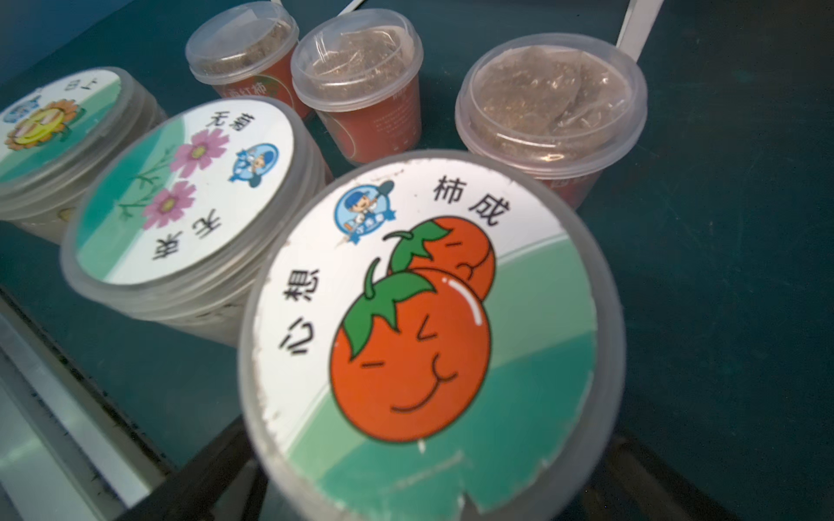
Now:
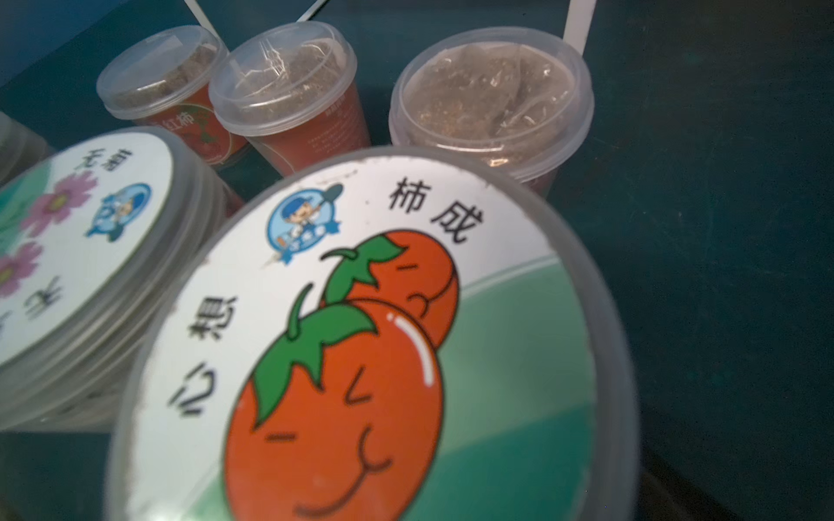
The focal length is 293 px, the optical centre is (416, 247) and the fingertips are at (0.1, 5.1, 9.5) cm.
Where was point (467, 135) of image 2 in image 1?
[527, 130]
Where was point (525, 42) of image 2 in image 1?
[587, 50]
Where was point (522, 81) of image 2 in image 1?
[581, 86]
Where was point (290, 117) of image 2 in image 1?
[361, 99]
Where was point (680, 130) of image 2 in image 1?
[722, 145]
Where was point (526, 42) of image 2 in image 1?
[588, 50]
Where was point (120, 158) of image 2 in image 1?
[245, 121]
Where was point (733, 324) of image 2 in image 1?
[748, 325]
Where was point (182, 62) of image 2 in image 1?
[262, 37]
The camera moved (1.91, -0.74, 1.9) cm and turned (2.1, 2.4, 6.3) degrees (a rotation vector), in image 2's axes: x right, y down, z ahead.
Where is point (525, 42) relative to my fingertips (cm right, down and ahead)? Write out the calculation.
Match in image 1: (587, 50)
Lens distortion: small, but non-square pixels can throw off triangulation
Depth ≈ 13.3 cm
Right of the camera ≈ 5.0 cm
Down from the camera ≈ -8.7 cm
From the fingertips = (right, down, depth) − fingertips = (5.0, -8.7, 13.3) − (0.1, 5.1, 9.5) = (4.9, -13.8, 3.8) cm
Between the fingers? no
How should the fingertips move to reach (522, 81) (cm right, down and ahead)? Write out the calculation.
Match in image 1: (581, 86)
Lens distortion: small, but non-square pixels can throw off triangulation
Depth ≈ 12.6 cm
Right of the camera ≈ 4.6 cm
Down from the camera ≈ -6.7 cm
From the fingertips = (right, down, depth) − fingertips = (4.6, -6.7, 12.6) − (0.1, 5.1, 9.5) = (4.5, -11.8, 3.1) cm
Between the fingers? no
